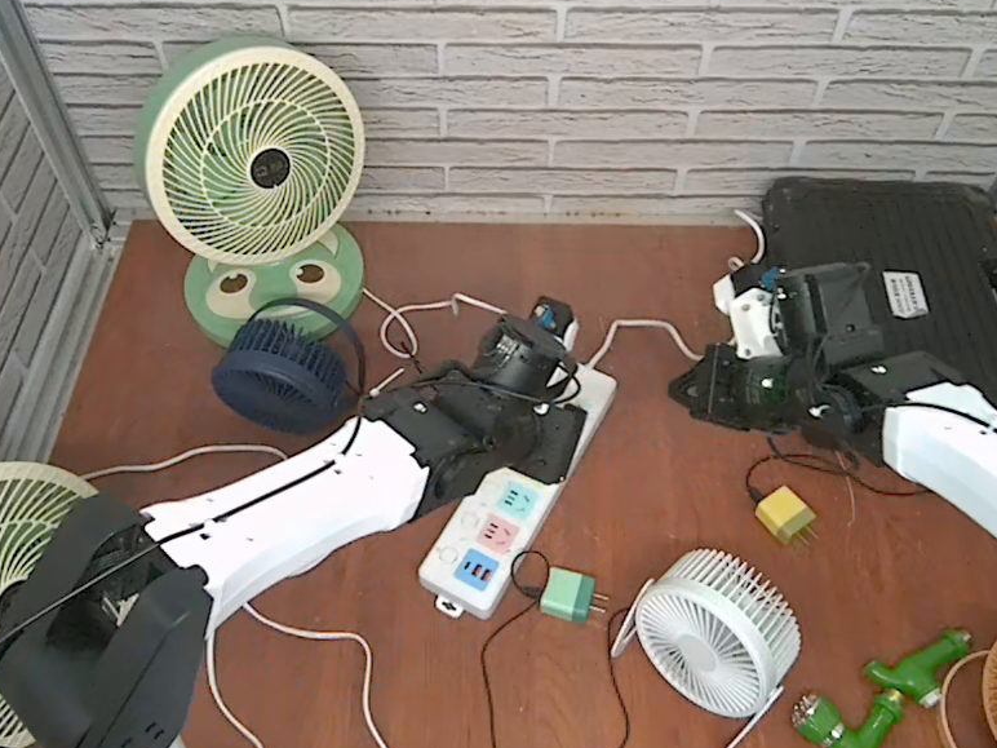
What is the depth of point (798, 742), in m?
0.825
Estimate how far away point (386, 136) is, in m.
1.164
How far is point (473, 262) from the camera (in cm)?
119.3
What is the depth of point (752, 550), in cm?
95.3
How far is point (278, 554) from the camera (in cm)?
51.5
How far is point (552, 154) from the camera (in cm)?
118.6
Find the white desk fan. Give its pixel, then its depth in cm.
(716, 633), 76.7 cm
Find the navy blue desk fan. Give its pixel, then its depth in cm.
(278, 374), 92.9 cm
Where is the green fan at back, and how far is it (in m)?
(252, 147), 0.930 m
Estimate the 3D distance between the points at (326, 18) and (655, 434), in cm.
58.7
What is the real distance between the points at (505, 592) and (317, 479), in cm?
40.7
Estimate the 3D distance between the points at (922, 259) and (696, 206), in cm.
29.3
